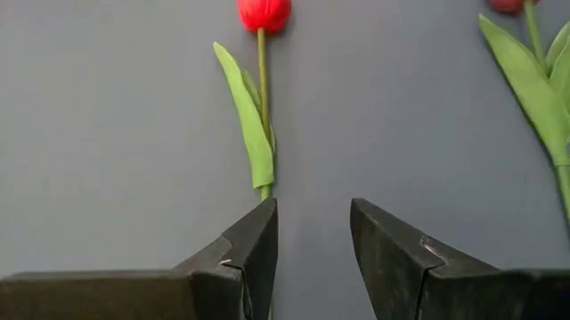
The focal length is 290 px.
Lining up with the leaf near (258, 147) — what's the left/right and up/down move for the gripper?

Translate 1.0 in left and 0.3 in up.

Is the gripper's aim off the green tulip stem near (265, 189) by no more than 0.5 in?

no

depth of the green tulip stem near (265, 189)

It's 6.2 in away.

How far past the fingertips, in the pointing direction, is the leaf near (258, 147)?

I'd say 2.3 in.

